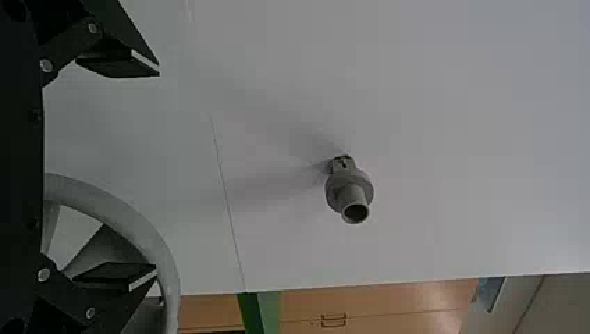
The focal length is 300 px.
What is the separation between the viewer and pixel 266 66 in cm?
41.3

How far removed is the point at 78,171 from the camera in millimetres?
484

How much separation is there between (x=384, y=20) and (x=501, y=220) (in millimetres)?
432

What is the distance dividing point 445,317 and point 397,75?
1.655m

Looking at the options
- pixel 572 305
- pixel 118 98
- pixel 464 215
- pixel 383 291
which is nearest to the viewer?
pixel 118 98

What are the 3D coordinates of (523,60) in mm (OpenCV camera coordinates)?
(324, -153, 419)

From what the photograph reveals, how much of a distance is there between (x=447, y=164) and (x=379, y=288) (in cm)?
115.0

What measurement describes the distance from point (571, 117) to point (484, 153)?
133mm

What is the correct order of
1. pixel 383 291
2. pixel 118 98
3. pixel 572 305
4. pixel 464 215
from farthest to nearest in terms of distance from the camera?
pixel 572 305, pixel 383 291, pixel 464 215, pixel 118 98

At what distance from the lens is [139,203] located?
1.693 feet

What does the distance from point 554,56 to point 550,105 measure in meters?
0.074

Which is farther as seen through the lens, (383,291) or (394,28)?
(383,291)

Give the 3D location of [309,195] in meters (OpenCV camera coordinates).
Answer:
(0.026, 0.045, 0.516)

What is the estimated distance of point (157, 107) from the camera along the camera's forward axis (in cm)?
43.7

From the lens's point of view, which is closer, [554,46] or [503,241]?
[554,46]

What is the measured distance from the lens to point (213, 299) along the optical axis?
1453mm

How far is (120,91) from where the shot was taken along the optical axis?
425mm

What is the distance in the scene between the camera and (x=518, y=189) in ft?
1.724

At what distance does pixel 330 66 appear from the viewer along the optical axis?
16.34 inches

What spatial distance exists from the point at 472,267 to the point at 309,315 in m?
1.120

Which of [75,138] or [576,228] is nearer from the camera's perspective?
[75,138]

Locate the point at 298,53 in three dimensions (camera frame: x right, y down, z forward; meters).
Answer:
(0.006, -0.156, 0.406)

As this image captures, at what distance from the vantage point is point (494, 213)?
550 mm
